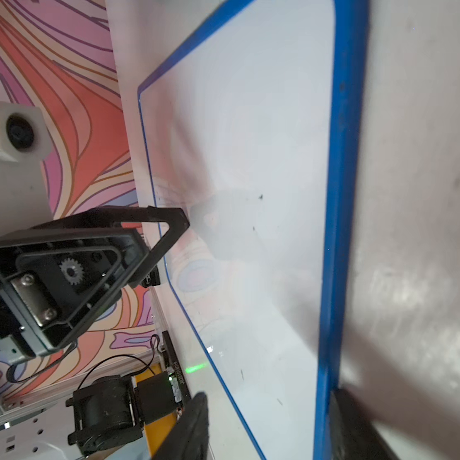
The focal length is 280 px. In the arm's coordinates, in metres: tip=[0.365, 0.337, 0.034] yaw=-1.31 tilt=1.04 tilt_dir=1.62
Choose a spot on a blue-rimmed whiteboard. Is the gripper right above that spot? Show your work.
Blue-rimmed whiteboard: pixel (250, 102)
Where the gripper would land: (321, 383)
Offset right in the image ≈ -0.033 m
Offset up in the image ≈ 0.094 m
Image right, in the arm's axes = (cos(yaw), sin(yaw)) = (cos(-1.31), sin(-1.31)) = (0.258, -0.966)
Image up, in the arm's axes = (-sin(yaw), cos(yaw)) = (0.966, 0.258)
Move = offset right · image right + offset up · image up = -0.033 · (0.258, -0.966) + 0.094 · (0.966, 0.258) = (0.082, 0.056) m
New position = tip + move = (0.365, 0.337) + (0.082, 0.056) = (0.447, 0.393) m
Distance to move = √(0.082² + 0.056²) = 0.099 m
Lined up (within 0.02 m)? 0.099 ≥ 0.02, so no
